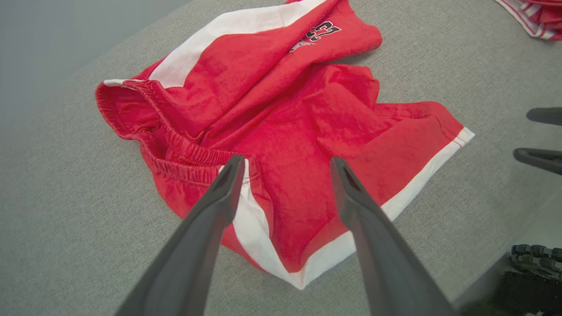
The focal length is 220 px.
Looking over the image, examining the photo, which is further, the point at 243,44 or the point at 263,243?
the point at 243,44

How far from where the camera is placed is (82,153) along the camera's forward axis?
234 millimetres

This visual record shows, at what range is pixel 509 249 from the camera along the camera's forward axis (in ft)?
0.62

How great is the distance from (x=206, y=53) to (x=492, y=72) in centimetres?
30.0

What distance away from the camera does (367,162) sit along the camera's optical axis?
17.5cm

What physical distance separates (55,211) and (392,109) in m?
0.36

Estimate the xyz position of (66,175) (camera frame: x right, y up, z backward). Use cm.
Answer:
(-23.8, -2.8, -22.8)

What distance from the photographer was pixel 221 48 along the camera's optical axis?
200 mm

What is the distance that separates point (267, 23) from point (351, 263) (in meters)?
0.25

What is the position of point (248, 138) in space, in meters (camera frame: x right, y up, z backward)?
(-0.032, 0.013, -0.212)

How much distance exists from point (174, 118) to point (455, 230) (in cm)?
27.6

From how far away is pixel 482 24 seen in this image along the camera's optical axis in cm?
23.8

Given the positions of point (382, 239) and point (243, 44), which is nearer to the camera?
point (382, 239)

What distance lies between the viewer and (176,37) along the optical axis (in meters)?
0.28

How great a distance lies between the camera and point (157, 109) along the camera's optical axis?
18.9 cm

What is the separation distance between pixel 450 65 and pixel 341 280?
0.802ft

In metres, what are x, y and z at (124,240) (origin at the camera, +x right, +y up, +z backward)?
(-0.149, -0.085, -0.198)

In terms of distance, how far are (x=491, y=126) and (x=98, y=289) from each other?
1.336ft

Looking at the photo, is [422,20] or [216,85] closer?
[216,85]

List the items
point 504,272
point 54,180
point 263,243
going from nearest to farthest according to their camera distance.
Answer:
1. point 263,243
2. point 504,272
3. point 54,180

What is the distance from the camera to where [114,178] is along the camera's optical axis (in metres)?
0.22

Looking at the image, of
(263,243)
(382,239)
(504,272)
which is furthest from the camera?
(504,272)

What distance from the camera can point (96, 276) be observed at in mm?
190
